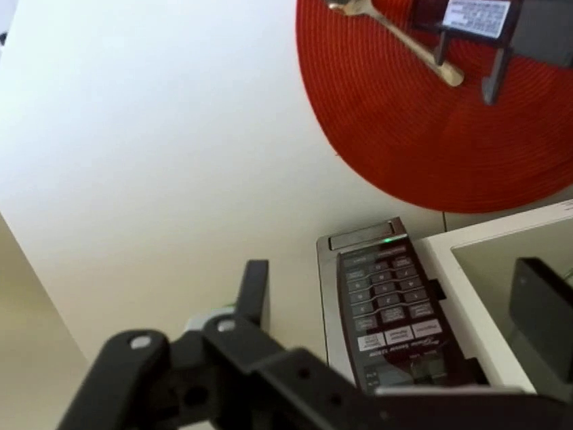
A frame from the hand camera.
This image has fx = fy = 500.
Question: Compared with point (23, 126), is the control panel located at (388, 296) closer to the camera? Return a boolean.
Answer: True

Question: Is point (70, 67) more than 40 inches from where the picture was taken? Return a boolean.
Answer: False

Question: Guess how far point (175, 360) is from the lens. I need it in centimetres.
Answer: I'd estimate 11.3 centimetres.

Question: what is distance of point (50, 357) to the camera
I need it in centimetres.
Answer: About 82.4 centimetres from the camera.

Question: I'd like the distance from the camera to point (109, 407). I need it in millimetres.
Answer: It's roughly 91 millimetres from the lens.

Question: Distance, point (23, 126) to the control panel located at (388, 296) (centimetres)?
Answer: About 38.5 centimetres apart.

